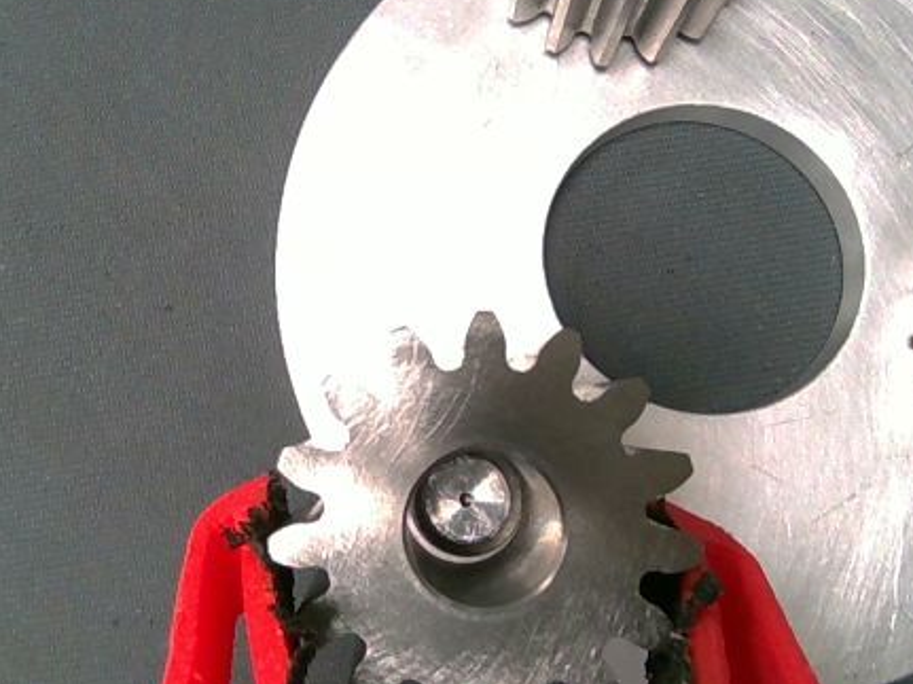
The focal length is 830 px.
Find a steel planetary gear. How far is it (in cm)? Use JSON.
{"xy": [484, 538], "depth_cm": 8.0}
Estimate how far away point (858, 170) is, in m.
0.130
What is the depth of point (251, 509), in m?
0.086
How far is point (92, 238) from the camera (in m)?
0.139
